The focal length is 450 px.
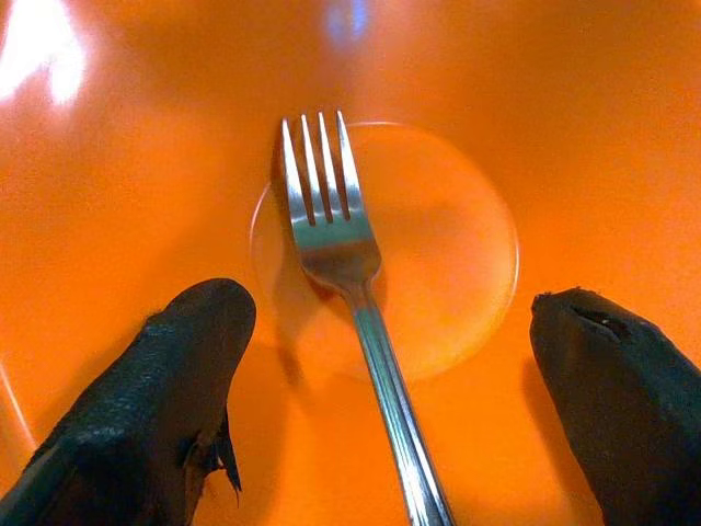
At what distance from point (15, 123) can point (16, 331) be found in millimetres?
51

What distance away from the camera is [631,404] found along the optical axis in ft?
0.229

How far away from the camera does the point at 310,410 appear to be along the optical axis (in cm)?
11.8

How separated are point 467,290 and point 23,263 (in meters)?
0.118

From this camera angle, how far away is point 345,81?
14.1cm

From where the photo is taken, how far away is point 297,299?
0.134 m

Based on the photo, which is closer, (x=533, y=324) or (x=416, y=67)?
(x=533, y=324)

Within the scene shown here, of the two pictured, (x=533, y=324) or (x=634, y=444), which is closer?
(x=634, y=444)

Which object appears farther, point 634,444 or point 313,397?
point 313,397

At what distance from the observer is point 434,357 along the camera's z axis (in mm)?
133

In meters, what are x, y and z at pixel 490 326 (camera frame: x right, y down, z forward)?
(0.041, 0.019, 0.137)

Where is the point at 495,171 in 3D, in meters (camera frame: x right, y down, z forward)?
(0.047, -0.030, 0.148)

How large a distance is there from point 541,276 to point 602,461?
0.071 meters

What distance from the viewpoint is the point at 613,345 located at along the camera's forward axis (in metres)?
0.075

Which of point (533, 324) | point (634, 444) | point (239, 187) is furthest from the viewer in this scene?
point (239, 187)

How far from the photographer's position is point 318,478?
0.105m

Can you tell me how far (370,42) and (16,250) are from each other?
112 mm

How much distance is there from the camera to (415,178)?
148mm

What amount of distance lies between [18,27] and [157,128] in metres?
0.037

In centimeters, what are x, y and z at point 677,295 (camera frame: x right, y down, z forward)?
(9.0, 0.9, 12.5)

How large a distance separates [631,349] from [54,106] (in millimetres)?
138

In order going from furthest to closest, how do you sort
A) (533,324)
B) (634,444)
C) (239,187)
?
(239,187) > (533,324) > (634,444)

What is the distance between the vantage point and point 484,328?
0.449 feet
